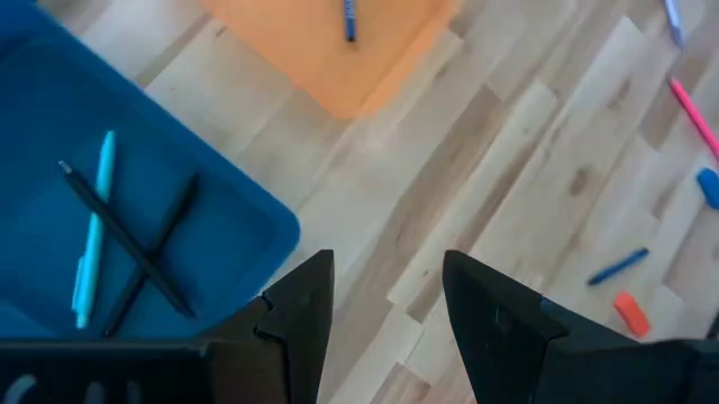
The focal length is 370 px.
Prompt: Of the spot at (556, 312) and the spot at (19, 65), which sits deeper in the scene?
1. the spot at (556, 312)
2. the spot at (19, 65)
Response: 2

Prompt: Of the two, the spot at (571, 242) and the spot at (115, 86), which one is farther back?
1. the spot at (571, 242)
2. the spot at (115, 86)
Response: 1

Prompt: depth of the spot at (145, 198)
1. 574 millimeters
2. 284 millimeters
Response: 2

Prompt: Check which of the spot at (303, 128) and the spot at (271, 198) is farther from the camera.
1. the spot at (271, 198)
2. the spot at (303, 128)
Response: 2

